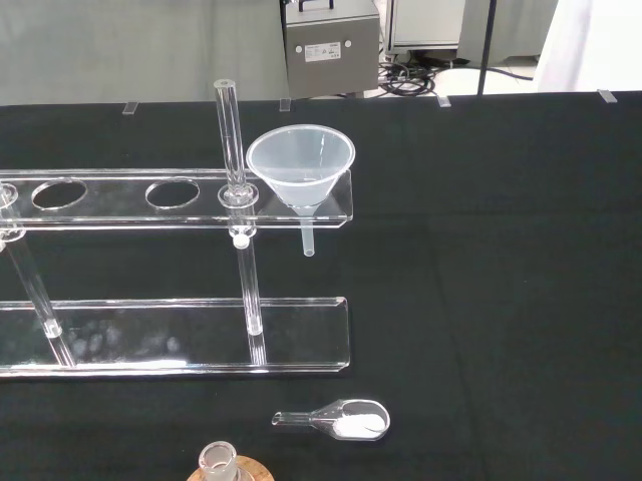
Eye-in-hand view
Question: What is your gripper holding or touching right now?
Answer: No gripper is visible in the photo, and nothing can be seen being held.

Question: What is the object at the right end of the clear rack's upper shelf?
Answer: A translucent plastic funnel

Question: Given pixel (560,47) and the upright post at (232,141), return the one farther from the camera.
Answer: pixel (560,47)

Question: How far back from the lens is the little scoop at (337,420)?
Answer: 54.8 cm

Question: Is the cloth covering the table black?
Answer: Yes, the table is covered with a black cloth.

